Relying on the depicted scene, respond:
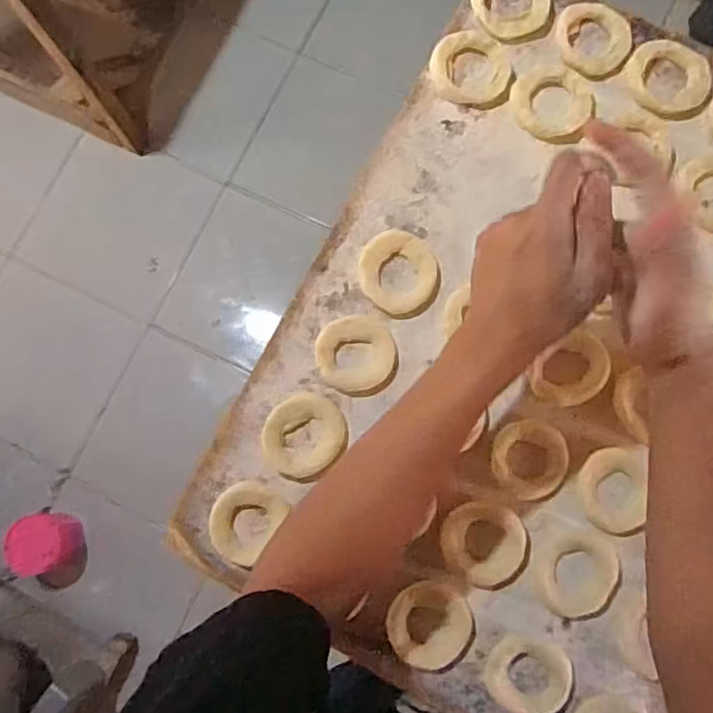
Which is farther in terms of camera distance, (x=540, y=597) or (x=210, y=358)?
(x=210, y=358)

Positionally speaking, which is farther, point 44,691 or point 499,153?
point 44,691

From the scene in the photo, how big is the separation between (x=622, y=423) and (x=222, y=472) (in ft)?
1.093

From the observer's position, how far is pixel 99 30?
1.449 metres

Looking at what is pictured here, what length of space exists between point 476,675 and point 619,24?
0.573 m

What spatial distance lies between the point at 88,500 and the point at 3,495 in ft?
0.604

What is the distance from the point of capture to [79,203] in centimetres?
153.3

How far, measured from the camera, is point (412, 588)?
0.500 m

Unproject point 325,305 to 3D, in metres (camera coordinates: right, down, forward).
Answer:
(-0.027, -0.044, 0.541)

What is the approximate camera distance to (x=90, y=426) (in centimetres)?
149.4

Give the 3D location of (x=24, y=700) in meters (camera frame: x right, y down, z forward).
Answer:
(-0.635, 0.660, 1.194)

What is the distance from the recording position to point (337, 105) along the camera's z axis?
164.1 centimetres

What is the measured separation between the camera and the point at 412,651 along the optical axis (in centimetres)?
49.4

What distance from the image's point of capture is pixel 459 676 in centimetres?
49.5

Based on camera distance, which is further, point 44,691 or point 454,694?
point 44,691

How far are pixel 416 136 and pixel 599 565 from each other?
0.394m

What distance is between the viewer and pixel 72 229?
1533mm

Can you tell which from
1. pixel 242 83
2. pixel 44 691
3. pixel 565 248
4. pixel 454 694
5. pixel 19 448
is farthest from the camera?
pixel 242 83

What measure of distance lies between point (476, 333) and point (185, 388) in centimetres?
122.6

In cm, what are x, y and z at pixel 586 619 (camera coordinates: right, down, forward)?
(18.4, 21.0, 49.8)

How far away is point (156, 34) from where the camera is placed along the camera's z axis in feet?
4.946

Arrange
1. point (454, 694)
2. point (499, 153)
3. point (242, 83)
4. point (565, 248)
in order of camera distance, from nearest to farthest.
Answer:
point (565, 248), point (454, 694), point (499, 153), point (242, 83)

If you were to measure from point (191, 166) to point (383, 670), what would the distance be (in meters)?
1.390
